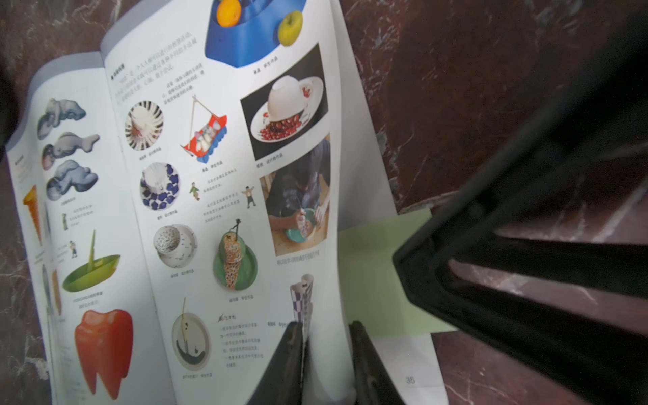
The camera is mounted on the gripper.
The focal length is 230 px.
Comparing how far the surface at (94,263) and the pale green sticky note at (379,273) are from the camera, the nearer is the pale green sticky note at (379,273).
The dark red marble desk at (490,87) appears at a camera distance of 4 in.
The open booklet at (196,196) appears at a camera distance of 6 in.
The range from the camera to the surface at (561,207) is 4 in.
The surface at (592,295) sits 3 in from the camera.
